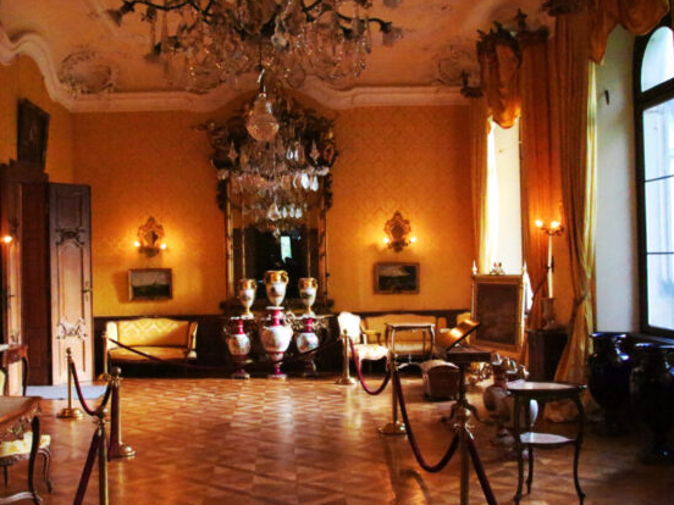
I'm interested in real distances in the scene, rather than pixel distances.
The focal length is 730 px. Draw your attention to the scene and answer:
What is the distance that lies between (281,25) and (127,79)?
8.61 m

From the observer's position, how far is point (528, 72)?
32.5ft

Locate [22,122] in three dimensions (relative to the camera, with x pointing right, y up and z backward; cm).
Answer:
(-469, 194, -1065)

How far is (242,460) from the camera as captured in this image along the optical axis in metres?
6.81

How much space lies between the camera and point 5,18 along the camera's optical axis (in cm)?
992

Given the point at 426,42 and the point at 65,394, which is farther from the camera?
the point at 426,42

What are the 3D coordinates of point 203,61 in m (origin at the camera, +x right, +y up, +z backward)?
(-1.19, 1.71, -6.47)

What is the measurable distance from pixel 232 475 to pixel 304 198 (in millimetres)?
7686

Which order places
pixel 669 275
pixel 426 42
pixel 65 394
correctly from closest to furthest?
pixel 669 275, pixel 65 394, pixel 426 42

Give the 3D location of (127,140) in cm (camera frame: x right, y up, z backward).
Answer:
(-392, 209, -1348)

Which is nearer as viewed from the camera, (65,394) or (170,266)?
(65,394)

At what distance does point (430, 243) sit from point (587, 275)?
5.35 m

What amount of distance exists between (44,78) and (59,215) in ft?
8.52

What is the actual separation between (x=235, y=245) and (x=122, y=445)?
656 centimetres

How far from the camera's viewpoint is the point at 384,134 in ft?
45.1

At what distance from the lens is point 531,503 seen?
555 centimetres

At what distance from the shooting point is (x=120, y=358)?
12.2m

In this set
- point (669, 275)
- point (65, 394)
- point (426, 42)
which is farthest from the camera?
point (426, 42)

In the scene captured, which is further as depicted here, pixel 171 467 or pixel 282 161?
pixel 282 161

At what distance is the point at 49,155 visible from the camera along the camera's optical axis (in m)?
12.1

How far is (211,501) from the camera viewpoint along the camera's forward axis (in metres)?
5.56

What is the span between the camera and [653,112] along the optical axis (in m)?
8.50

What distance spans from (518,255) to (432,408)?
16.4ft
